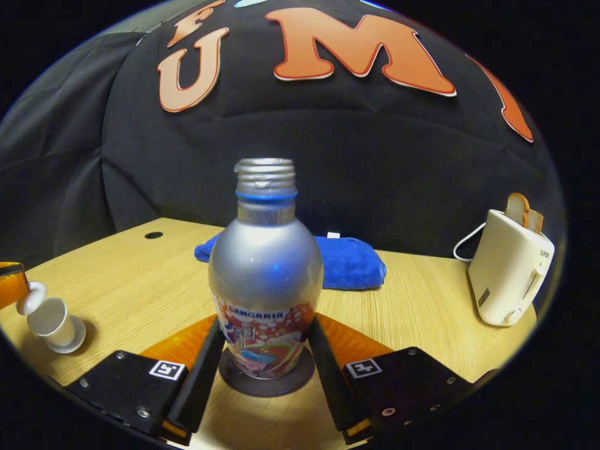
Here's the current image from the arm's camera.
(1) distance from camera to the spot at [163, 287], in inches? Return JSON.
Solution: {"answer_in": 9.3}
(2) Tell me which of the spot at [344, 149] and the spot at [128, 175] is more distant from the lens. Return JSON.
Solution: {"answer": "spot at [128, 175]"}
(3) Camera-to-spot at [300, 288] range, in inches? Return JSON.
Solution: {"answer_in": 3.3}
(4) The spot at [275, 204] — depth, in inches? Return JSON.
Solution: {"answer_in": 3.1}
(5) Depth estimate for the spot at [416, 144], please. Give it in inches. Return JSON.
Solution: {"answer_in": 9.5}
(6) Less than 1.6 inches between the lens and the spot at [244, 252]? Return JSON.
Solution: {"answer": false}
